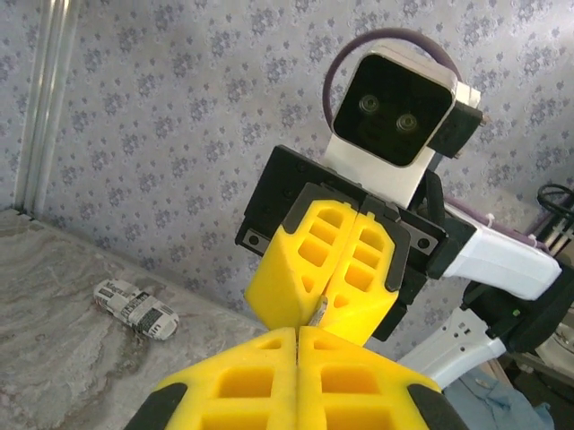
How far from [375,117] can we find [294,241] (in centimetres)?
6.8

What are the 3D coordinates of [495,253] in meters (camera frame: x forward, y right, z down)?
(0.336, 0.197, 0.036)

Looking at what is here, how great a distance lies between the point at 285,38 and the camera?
0.638 m

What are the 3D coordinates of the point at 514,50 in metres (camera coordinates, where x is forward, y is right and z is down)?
(0.595, 0.381, -0.282)

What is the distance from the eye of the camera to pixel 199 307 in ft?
2.400

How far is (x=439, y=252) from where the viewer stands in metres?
0.183

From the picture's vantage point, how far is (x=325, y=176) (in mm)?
173

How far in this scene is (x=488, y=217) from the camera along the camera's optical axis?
35.4 cm

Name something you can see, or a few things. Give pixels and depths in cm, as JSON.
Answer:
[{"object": "small printed packet", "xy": [137, 307], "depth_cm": 61.2}]

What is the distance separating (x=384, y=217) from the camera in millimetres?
158

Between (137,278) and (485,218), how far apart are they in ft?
2.142

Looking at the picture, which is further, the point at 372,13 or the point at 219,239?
the point at 219,239

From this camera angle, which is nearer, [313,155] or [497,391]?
[313,155]

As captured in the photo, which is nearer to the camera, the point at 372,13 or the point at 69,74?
the point at 372,13

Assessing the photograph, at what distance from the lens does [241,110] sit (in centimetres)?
69.1

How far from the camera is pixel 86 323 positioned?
581mm

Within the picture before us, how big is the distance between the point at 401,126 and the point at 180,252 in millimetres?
736

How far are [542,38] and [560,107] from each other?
12.3 cm
